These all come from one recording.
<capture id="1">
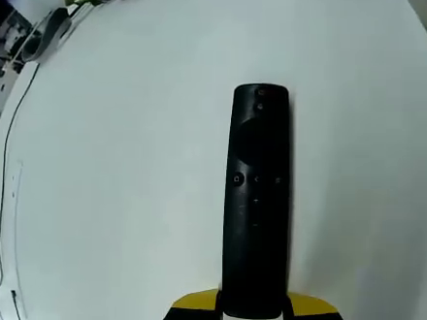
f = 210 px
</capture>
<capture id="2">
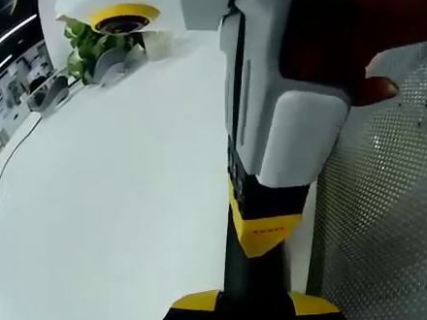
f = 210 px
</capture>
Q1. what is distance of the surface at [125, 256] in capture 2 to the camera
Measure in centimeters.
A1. The camera is 14.6cm from the surface at [125, 256] in capture 2.

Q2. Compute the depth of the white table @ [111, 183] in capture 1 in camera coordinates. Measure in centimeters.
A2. The camera is 16.1cm from the white table @ [111, 183] in capture 1.

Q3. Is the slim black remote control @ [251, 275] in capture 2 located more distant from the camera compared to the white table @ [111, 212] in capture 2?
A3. no

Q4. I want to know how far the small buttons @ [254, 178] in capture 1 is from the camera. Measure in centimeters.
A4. The small buttons @ [254, 178] in capture 1 sits about 11.1cm away.

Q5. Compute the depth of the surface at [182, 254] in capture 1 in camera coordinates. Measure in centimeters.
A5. Its depth is about 13.1cm.

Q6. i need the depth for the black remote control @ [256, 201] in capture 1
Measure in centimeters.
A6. That's 10.7cm.

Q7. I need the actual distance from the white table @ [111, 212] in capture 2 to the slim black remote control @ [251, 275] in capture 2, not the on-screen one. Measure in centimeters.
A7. 14.8cm or so.

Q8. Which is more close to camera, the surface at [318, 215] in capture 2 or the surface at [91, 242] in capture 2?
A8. The closer one is the surface at [318, 215] in capture 2.

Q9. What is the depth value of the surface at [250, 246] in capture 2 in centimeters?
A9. It's 9.3cm away.

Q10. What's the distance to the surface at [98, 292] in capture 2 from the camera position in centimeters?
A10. Somewhere near 12.6cm.

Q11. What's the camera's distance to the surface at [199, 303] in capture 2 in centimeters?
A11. The surface at [199, 303] in capture 2 sits about 8.0cm away.

